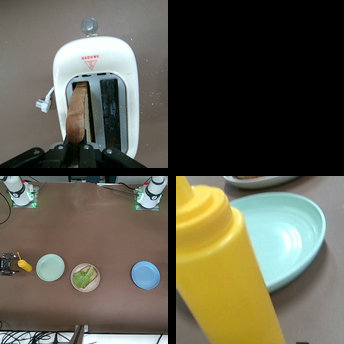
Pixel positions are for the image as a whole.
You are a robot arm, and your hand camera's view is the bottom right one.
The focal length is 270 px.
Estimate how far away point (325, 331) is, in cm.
22.0
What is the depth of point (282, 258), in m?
0.298
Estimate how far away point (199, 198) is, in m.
0.119
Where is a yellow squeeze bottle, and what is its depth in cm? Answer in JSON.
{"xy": [218, 290], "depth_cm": 12.9}
